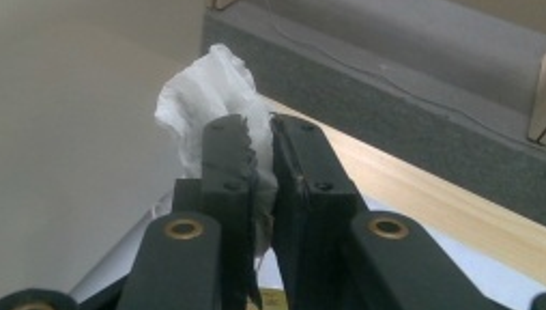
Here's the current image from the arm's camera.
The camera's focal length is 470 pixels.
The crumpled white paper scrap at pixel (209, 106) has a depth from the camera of 115 millimetres.
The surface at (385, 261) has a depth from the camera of 65 millimetres.
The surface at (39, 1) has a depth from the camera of 128 millimetres.
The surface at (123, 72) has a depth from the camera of 183 millimetres.
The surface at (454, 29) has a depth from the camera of 1972 millimetres.
